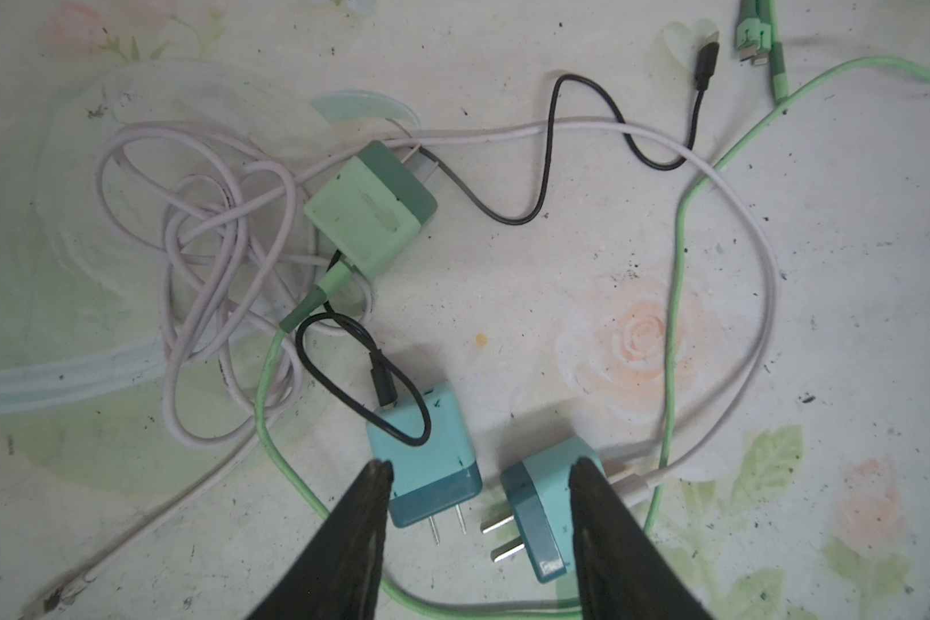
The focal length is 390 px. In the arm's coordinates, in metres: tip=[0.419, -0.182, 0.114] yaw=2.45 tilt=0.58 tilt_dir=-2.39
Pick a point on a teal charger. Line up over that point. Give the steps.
Teal charger: at (435, 468)
Going straight down, the gripper lands at: (463, 408)
Offset right in the image ≈ -0.011 m
Offset up in the image ≈ -0.022 m
Image right, in the arm's axes = (cos(yaw), sin(yaw)) = (cos(2.45), sin(2.45)) = (-0.770, 0.638)
Image up, in the arm's axes = (-sin(yaw), cos(yaw)) = (-0.638, -0.770)
Move = offset right × image right + offset up × image up = -0.011 × (-0.770, 0.638) + (-0.022) × (-0.638, -0.770) = (0.023, 0.010) m
Target = tip + move = (0.419, -0.182) + (0.023, 0.010) = (0.442, -0.172) m
Distance to move = √(0.023² + 0.010²) = 0.025 m
Lined up to begin with (within 0.02 m)? 0.025 ≥ 0.02, so no
